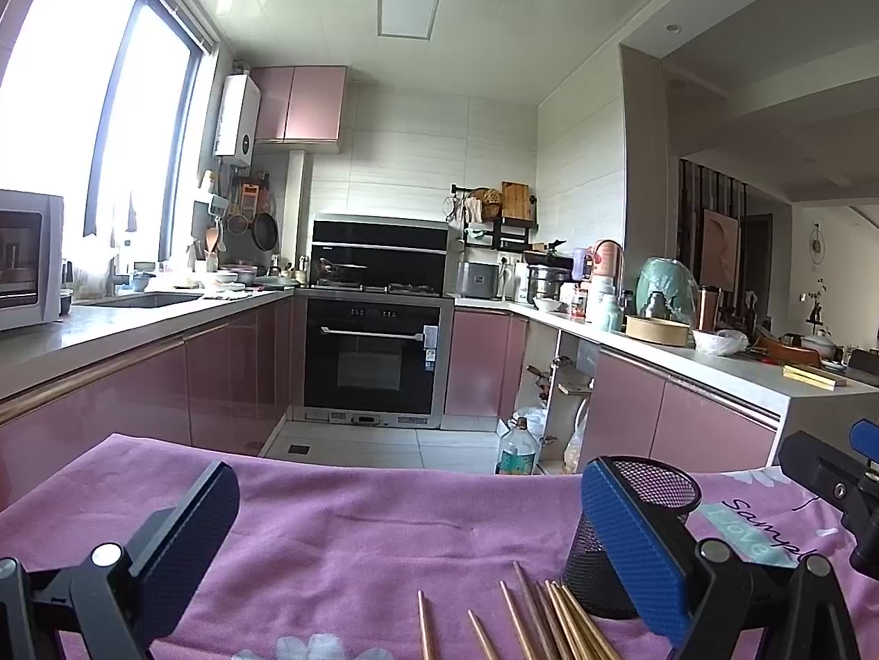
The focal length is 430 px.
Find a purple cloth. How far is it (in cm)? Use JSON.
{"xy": [292, 656], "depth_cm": 16.1}
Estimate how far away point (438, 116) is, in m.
2.60
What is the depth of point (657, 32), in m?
1.30
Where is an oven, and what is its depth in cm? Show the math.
Position in the image: (377, 352)
Endpoints: (303, 354), (447, 364)
Size in the image = sqrt((447 - 303)**2 + (364 - 354)**2) = 144 px
Physical size ~ 77.9 cm
Distance from the camera = focal length * physical size / size in the image = 430 * 77.9 / 144 = 232.6 cm
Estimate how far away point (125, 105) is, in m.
1.32
